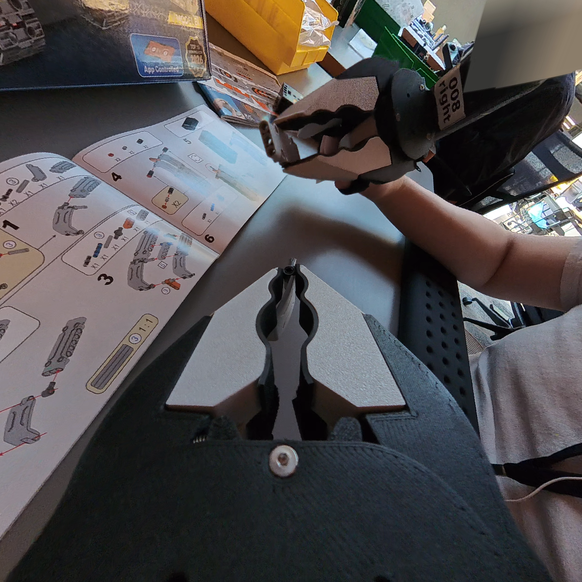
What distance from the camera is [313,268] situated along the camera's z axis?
25.9 centimetres

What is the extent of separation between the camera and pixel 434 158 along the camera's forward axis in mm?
914

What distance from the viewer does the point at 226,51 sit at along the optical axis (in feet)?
1.29

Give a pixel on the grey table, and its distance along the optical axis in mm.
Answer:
(330, 226), 312 mm

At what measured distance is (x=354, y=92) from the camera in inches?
7.56

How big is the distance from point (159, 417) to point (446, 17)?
650.7cm

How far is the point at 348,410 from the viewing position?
0.06 meters

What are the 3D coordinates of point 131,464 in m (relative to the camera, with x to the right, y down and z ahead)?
(-0.035, 0.038, 0.053)

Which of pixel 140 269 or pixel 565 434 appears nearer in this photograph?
pixel 140 269

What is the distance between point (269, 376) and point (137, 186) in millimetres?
195

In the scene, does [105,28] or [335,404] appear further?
[105,28]

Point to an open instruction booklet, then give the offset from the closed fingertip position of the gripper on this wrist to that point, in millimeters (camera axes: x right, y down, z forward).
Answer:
[94, 258], offset (-116, -5, -8)

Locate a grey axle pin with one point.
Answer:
(291, 266)

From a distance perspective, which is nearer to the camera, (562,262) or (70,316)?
(70,316)

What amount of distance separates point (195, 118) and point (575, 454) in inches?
18.48

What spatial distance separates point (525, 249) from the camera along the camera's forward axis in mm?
343

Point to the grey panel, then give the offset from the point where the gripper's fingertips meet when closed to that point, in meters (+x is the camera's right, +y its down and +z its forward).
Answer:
(270, 138), offset (-0.013, -0.088, 0.011)

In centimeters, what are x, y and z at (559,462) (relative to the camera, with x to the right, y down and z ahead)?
(22.0, 14.0, 20.0)

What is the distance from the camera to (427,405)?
0.06m

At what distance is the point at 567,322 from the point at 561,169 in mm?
1178

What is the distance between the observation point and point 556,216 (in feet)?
11.88
